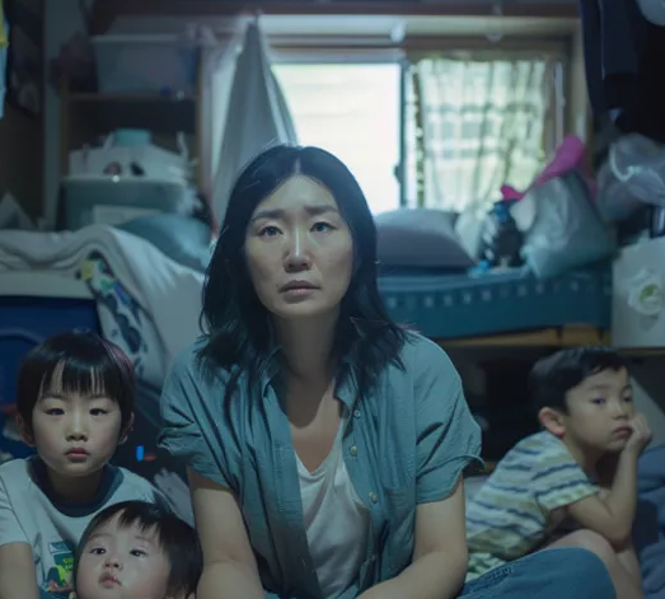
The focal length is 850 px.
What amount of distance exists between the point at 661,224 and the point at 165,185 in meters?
1.56

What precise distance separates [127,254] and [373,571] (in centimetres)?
128

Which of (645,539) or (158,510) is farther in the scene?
(645,539)

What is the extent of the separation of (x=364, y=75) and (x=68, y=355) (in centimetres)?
237

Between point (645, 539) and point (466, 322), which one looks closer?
point (645, 539)

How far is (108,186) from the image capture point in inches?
111

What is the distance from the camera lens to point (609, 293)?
2620 mm

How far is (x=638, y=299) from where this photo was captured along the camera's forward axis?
7.24 ft

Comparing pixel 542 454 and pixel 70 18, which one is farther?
pixel 70 18

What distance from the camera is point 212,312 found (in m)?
1.25

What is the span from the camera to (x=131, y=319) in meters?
2.19

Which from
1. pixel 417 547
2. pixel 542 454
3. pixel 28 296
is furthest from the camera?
pixel 28 296

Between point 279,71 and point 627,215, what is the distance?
5.17 ft

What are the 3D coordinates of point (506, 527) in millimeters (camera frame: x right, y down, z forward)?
(334, 437, 1630)

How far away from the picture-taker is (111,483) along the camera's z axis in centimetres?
136

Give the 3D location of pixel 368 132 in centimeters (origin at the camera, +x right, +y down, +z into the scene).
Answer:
(14, -67, 340)

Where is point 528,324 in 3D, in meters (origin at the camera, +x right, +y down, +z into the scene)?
(0.60, 0.08, 2.60)

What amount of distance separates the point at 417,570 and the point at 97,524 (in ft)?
1.53

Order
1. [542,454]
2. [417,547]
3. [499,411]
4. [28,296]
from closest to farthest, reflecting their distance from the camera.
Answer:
1. [417,547]
2. [542,454]
3. [28,296]
4. [499,411]

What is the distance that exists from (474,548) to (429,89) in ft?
6.88

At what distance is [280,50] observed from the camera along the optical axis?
338cm

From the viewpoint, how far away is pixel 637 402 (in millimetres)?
2607

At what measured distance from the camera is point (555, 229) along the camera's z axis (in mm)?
2598
